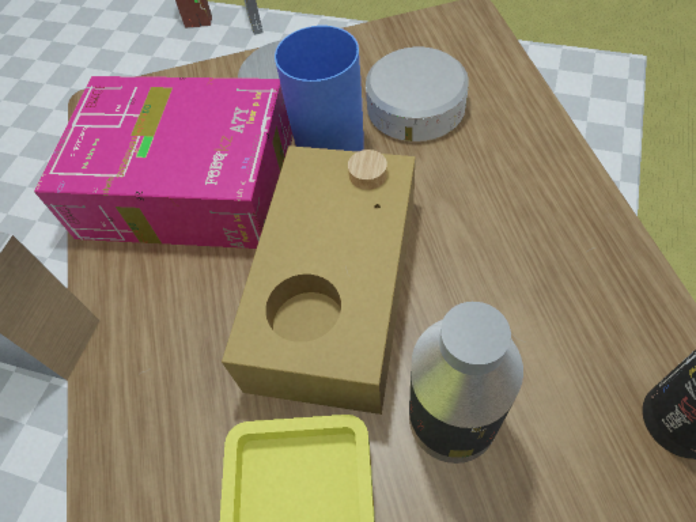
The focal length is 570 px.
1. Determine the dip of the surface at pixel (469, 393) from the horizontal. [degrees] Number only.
61
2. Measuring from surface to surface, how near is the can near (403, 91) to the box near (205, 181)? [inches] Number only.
3
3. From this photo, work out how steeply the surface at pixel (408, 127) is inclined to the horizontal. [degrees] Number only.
90
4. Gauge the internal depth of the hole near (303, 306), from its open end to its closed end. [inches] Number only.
1
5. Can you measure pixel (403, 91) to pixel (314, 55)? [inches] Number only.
3
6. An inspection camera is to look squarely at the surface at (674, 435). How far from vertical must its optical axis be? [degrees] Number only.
90
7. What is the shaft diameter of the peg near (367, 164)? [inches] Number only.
1
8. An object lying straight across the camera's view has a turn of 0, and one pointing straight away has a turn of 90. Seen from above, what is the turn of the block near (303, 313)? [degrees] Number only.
80
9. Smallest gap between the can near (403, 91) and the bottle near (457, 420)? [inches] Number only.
8
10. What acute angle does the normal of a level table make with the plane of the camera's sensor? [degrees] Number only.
58
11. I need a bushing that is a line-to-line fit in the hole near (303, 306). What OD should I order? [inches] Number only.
2
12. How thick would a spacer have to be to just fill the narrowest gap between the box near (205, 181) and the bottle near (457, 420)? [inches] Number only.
6
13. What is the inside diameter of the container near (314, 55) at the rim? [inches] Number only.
2
